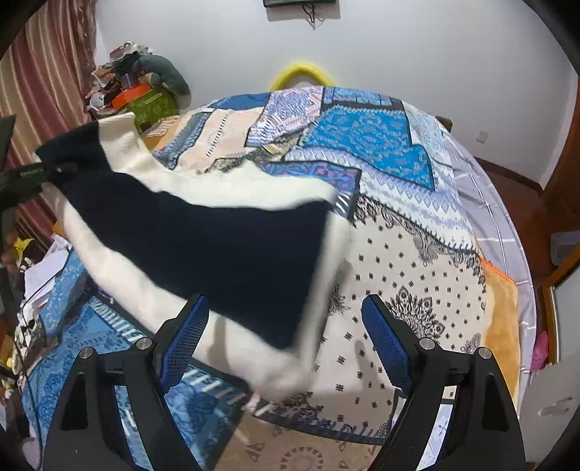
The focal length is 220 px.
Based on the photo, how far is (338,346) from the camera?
0.521ft

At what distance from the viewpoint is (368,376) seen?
0.145 meters

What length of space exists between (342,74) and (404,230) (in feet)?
4.215

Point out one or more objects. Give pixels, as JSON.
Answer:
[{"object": "sweater", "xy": [225, 246]}]

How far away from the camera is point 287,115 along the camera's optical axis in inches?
20.94

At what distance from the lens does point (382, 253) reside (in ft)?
0.782

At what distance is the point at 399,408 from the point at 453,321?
14.1 cm

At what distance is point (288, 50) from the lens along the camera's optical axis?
1018mm

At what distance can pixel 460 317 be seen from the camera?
0.210 metres

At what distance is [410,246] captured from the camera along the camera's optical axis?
0.805ft

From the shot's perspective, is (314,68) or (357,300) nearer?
(357,300)

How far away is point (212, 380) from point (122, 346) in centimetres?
8.7

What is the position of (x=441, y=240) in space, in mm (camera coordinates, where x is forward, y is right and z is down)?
(271, 218, 6)

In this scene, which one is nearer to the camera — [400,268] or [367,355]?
[367,355]

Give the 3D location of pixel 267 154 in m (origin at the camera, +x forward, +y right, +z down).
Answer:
(0.433, -0.044, -0.165)

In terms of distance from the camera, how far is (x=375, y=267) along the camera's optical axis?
0.231m

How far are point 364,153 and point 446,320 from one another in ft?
0.991

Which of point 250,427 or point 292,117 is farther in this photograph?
point 292,117
